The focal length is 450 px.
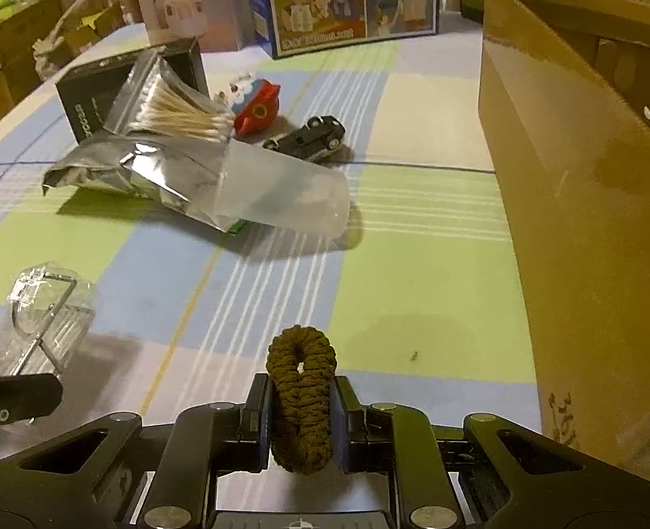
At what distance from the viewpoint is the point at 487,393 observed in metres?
0.190

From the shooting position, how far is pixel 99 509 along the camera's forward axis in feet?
0.173

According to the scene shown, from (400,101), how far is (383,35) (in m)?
0.175

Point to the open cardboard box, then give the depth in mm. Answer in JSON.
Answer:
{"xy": [604, 198], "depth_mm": 125}

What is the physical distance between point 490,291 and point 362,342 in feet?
0.251

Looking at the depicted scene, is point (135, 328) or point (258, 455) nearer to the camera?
point (258, 455)

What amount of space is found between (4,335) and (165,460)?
0.146m

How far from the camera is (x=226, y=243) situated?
0.900 feet

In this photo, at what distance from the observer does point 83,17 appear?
1030 millimetres

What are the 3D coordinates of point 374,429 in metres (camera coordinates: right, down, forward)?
(0.011, 0.036, 0.095)

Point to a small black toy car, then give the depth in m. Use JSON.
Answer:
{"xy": [309, 138], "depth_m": 0.320}

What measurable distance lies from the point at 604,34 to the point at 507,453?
369mm

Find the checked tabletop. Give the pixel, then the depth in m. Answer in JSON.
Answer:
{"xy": [422, 296], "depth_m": 0.235}

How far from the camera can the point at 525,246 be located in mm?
228

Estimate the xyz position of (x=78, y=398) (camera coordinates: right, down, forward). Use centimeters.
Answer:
(-12.3, 6.7, 19.7)

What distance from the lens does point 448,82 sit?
42.3 centimetres

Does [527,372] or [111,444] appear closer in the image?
[111,444]

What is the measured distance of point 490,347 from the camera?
8.19 inches

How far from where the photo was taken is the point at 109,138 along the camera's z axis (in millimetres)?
291
